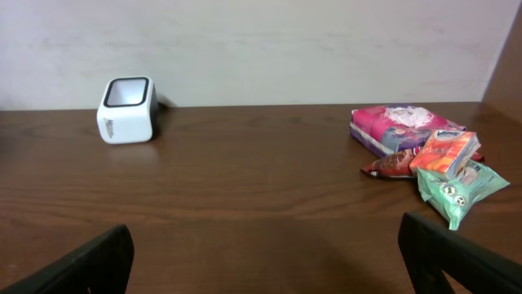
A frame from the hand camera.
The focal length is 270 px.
how far ahead along the gripper direction is the teal packet at pixel column 452, row 195
In inches, please. Roughly is fine. Digits only.
Answer:
7
The teal packet at pixel column 452, row 195 right of the gripper? (Y/N)
Answer:
Y
lateral delta fingertips to the orange packet at pixel column 450, row 147
In inches, please. Roughly is fine. Digits only. Positive means right.
Answer:
+10
How far must you still advance to be level with the orange packet at pixel column 450, row 147 in inches? Roughly is fine. Digits only.
Answer:
9
